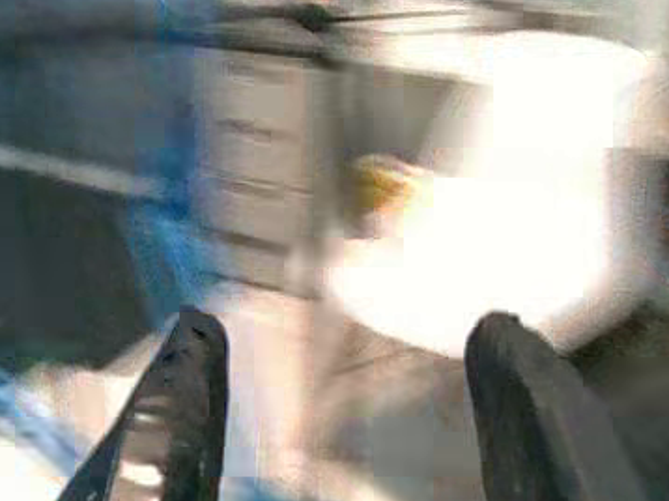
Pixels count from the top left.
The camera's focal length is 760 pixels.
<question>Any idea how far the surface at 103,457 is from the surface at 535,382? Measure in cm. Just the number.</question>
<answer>4.8</answer>
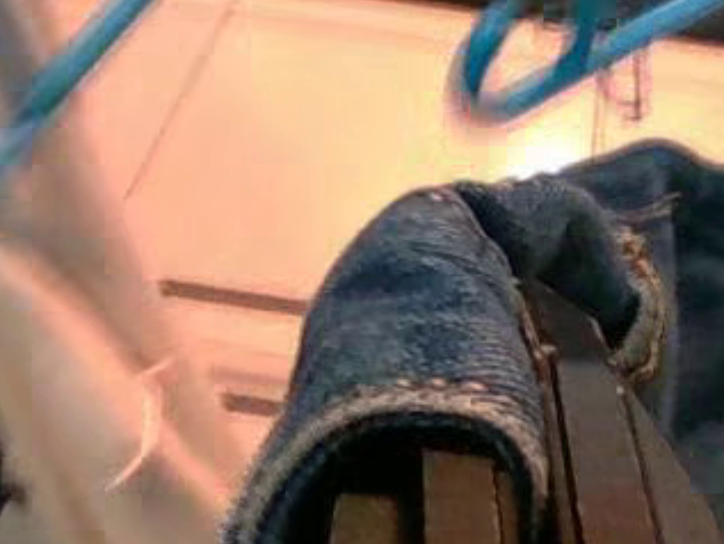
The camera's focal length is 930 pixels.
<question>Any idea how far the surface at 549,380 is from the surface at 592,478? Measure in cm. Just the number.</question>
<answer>1.0</answer>
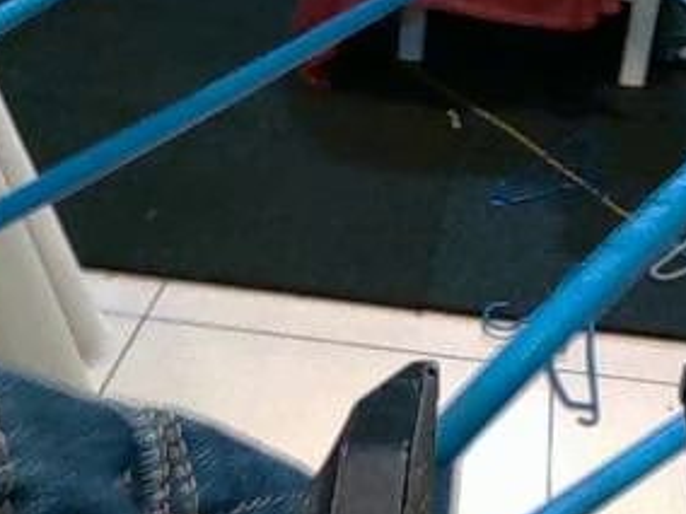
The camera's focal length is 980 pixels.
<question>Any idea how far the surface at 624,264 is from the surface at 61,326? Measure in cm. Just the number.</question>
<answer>89.8</answer>
